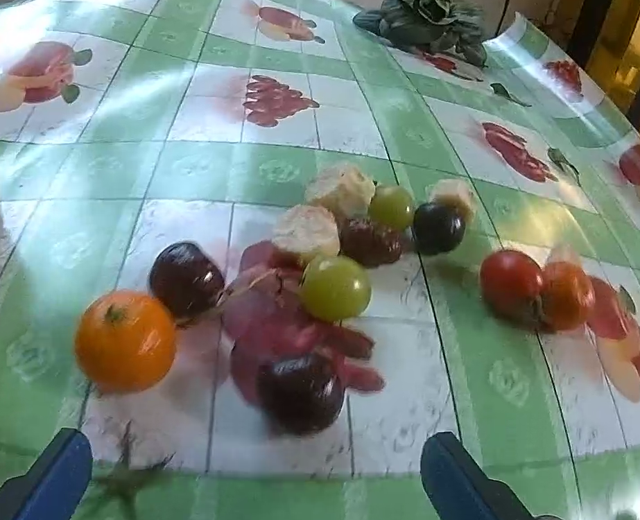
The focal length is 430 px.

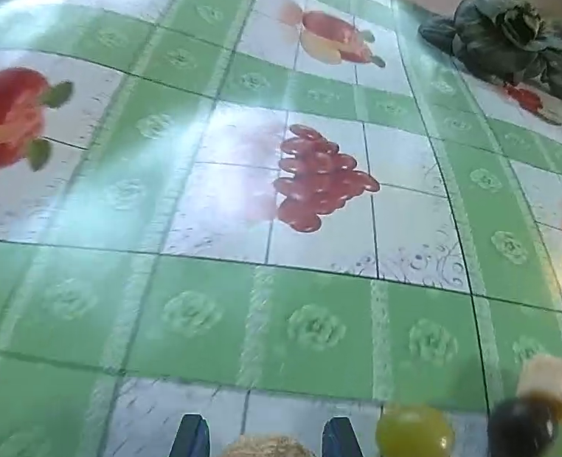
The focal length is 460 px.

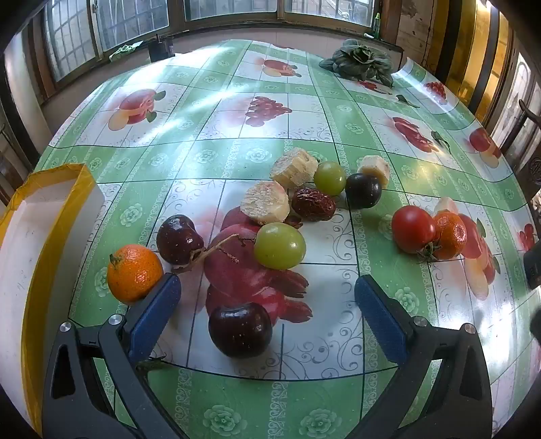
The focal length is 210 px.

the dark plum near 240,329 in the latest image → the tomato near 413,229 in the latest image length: 0.12 meters
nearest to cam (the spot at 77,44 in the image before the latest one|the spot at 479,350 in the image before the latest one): The spot at 479,350 in the image before the latest one
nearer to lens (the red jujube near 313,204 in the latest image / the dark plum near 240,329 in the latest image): The dark plum
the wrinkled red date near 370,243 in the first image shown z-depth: 0.20 meters
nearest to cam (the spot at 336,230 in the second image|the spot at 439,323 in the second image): The spot at 439,323 in the second image
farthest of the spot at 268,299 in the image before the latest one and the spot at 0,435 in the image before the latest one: The spot at 268,299 in the image before the latest one
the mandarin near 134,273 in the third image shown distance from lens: 0.09 meters
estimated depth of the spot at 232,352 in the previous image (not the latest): 0.16 meters
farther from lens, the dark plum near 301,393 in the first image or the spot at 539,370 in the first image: The spot at 539,370 in the first image
